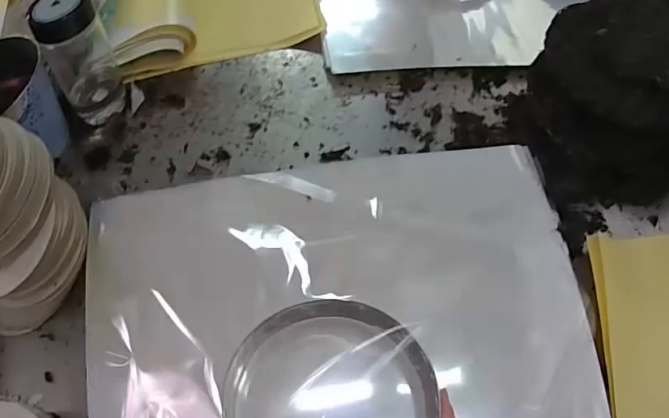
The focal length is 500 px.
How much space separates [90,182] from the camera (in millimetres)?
554

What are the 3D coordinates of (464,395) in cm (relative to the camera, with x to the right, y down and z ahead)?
(11.9, 16.6, 41.9)

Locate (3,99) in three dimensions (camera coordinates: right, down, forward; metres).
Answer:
(-0.353, -0.129, 0.445)

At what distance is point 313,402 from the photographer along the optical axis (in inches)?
14.75

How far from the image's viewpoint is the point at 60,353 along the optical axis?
45.3cm

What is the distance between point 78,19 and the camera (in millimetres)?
462

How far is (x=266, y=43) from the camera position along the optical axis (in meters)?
0.66

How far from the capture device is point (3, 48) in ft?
1.82

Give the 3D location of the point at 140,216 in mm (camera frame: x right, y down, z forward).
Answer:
(-208, 5, 510)

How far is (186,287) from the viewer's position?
17.41 inches

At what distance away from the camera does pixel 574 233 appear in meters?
0.53

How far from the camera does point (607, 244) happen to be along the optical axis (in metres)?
0.48
